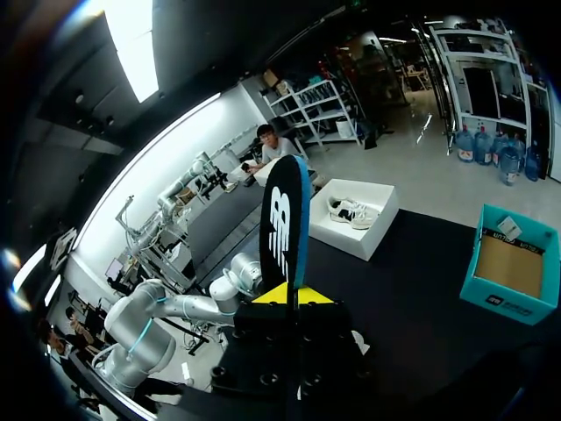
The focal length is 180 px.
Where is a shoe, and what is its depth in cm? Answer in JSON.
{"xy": [349, 210], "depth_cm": 82.4}
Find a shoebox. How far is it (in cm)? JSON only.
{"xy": [359, 243], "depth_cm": 60.6}
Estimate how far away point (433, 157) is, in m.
1.992
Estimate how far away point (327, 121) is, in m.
4.143
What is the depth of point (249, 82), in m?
3.955
